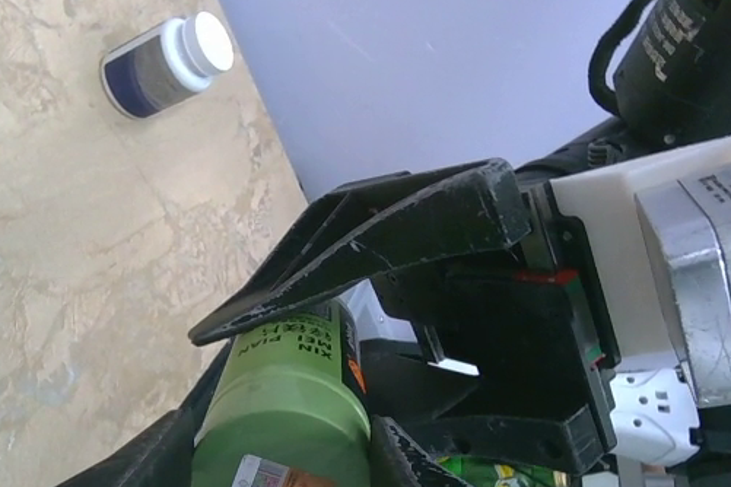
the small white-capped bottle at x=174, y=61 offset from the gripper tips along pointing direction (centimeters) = 31
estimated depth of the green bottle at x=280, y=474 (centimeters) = 14
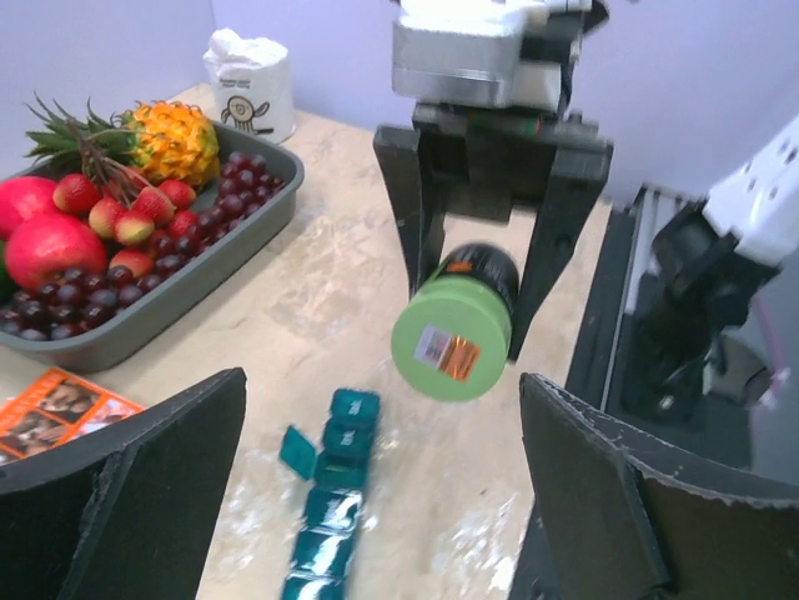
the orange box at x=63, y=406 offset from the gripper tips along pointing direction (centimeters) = 11
